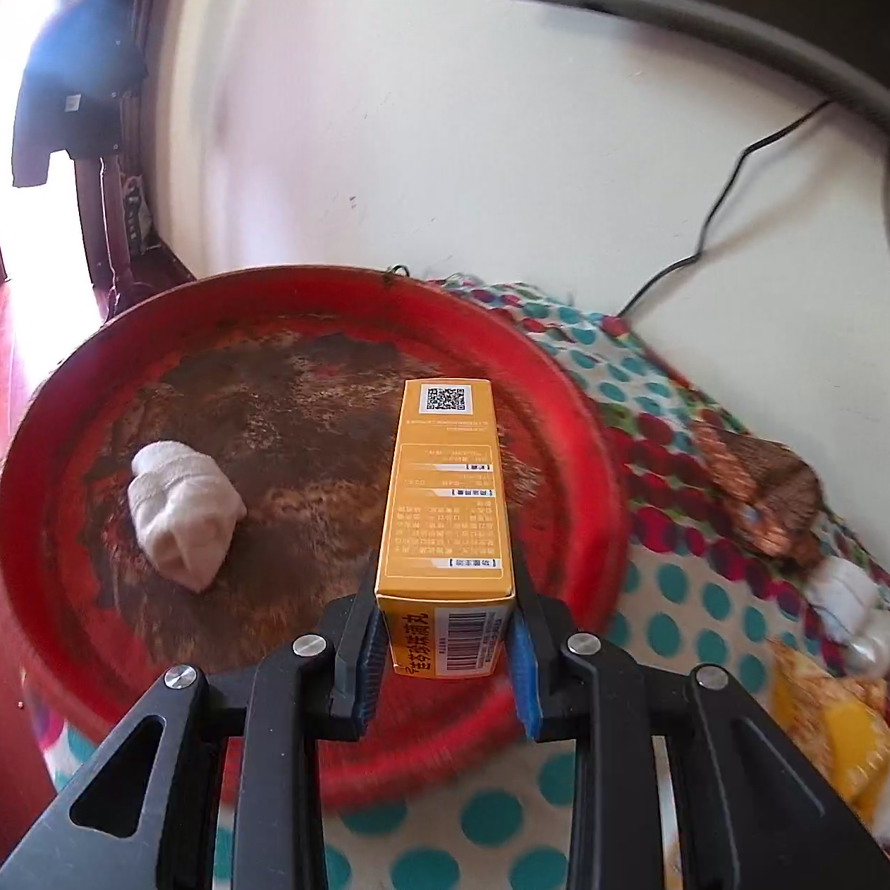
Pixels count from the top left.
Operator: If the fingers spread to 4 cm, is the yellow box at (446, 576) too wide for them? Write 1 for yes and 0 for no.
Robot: 0
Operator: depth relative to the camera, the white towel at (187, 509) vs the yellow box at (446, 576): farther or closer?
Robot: farther
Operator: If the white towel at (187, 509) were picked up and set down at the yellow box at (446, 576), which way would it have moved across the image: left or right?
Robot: right
